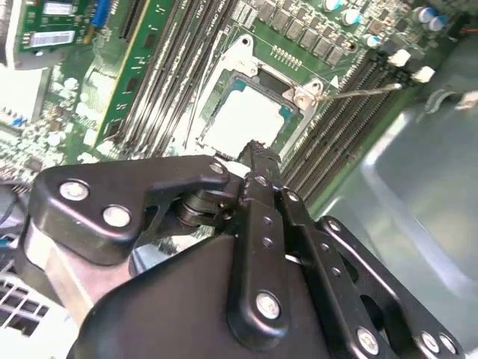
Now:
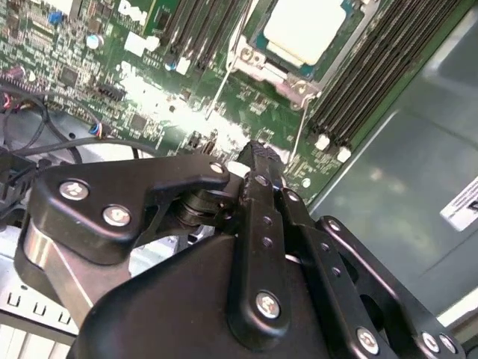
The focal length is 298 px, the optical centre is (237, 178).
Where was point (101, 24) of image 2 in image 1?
[62, 123]
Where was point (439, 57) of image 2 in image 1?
[376, 152]
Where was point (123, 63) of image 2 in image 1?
[84, 154]
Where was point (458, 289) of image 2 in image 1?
out of view
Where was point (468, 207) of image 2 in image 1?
hidden
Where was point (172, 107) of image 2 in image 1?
hidden
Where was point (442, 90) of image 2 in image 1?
[372, 191]
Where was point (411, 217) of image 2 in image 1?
hidden
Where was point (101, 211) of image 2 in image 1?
on the gripper
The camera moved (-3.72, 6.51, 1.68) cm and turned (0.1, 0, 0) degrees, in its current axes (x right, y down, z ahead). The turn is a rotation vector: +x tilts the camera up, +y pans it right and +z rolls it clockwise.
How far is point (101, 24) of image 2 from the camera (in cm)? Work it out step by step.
Same point in image 1: (62, 123)
Lens distortion: small
Corrected for the turn = (62, 123) rotated by (-0.1, 0, 0) degrees = (62, 124)
Disparity in y = 124 - 24 = 100 px
Pixels from centre = 124 - 178 = -54 px
Depth = (focal length * move down - pixels from centre * move ahead) / disparity = (298 * 6.51 - (-54) * 1.68) / 100 = (1939.98 - (-90.72)) / 100 = 2030.7 / 100 = 20.3 cm
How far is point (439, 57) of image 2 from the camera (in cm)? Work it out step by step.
Same point in image 1: (376, 152)
Lens distortion: small
Corrected for the turn = (376, 152) rotated by (-0.1, 0, 0) degrees = (376, 153)
Disparity in y = 153 - 57 = 96 px
Pixels from centre = 153 - 178 = -25 px
Depth = (focal length * move down - pixels from centre * move ahead) / disparity = (298 * 6.51 - (-25) * 1.68) / 96 = (1939.98 - (-42)) / 96 = 1981.98 / 96 = 20.6 cm
